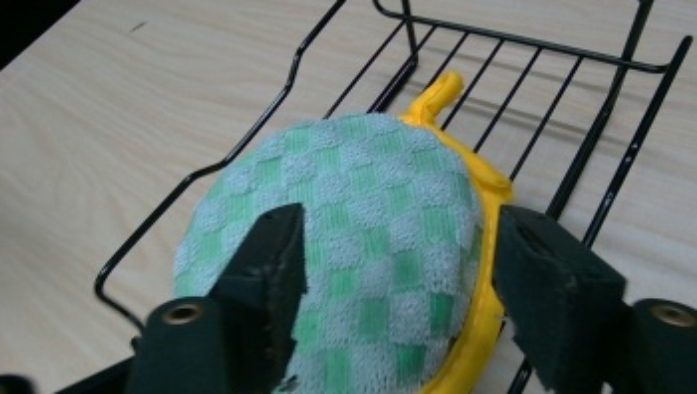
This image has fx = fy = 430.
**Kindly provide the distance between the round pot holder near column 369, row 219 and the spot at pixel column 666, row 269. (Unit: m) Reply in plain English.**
A string stretched from the round pot holder near column 369, row 219 to the spot at pixel column 666, row 269 would measure 0.120 m.

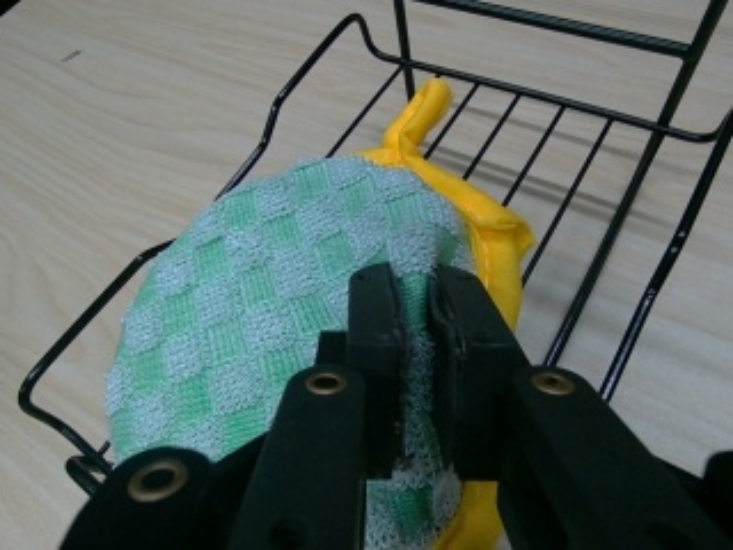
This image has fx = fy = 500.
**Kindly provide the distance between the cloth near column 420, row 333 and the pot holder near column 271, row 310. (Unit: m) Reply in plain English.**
A string stretched from the cloth near column 420, row 333 to the pot holder near column 271, row 310 would measure 0.041 m.

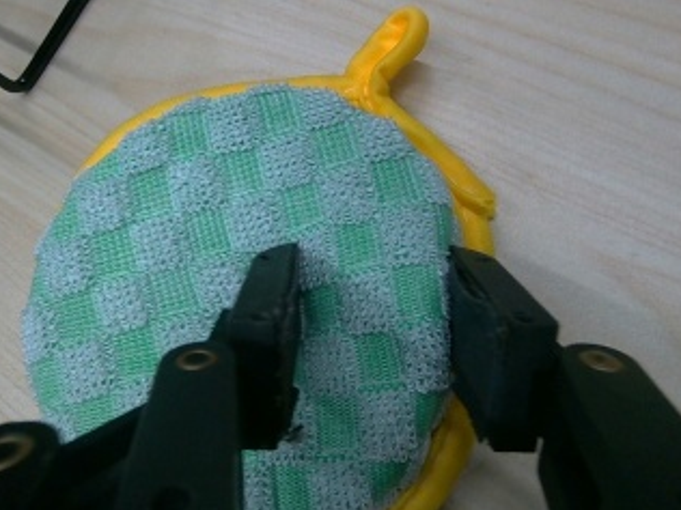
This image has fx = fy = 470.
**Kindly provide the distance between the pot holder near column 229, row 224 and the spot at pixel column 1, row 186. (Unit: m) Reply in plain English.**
A string stretched from the pot holder near column 229, row 224 to the spot at pixel column 1, row 186 would measure 0.106 m.

